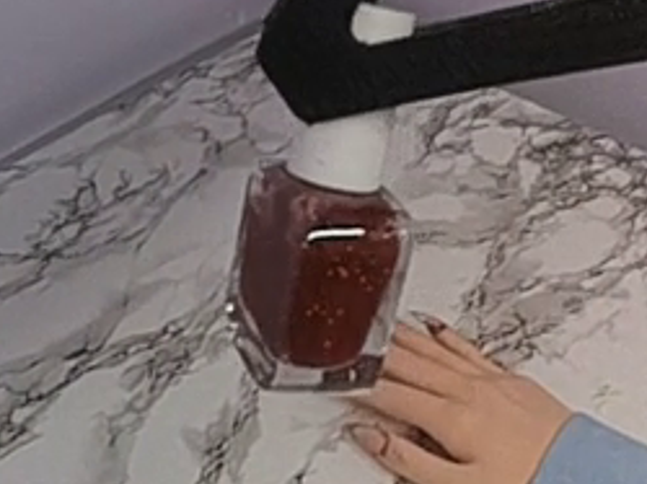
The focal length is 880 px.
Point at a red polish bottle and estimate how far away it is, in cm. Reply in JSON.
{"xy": [317, 278], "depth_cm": 13.6}
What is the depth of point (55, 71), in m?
0.69
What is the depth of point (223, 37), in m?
0.82
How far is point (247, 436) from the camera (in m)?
0.46
